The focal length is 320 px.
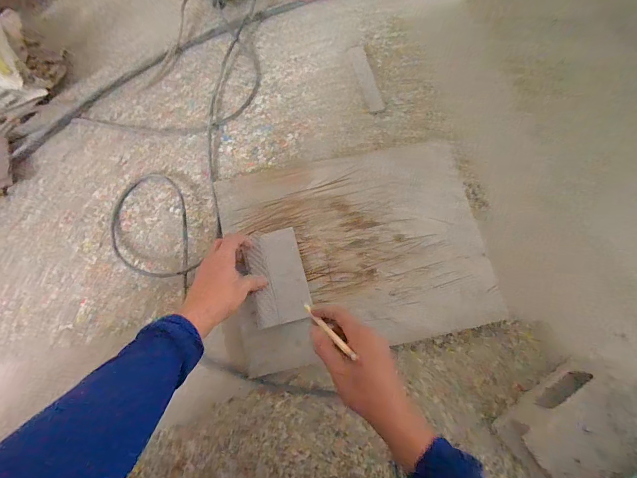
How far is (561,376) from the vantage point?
0.473m

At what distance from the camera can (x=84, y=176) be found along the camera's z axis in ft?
1.912

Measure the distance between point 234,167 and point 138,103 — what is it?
0.241 meters

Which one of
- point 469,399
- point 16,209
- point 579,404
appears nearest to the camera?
point 579,404

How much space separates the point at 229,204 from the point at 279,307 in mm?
196

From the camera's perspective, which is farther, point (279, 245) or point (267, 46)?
point (267, 46)

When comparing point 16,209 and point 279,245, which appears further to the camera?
point 16,209

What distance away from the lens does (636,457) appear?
376mm

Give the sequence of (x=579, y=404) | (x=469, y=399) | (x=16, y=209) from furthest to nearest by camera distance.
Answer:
(x=16, y=209)
(x=469, y=399)
(x=579, y=404)

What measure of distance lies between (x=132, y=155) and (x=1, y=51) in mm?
250

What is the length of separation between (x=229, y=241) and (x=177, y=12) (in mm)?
564

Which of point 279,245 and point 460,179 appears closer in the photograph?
point 279,245

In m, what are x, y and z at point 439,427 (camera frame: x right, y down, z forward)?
(0.186, 0.290, 0.485)

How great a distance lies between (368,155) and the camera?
58.2 centimetres

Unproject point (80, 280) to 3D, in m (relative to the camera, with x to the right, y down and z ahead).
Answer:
(-0.408, 0.071, 0.540)

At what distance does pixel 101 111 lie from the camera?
612 millimetres

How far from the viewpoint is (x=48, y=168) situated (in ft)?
1.926

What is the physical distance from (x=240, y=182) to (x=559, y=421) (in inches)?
23.09

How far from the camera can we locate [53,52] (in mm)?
626

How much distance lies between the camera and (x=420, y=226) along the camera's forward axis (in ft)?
1.753

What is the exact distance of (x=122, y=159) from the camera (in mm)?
589

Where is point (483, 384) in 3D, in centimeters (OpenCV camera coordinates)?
(26.4, 23.2, 50.3)

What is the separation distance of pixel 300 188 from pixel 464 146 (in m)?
0.319
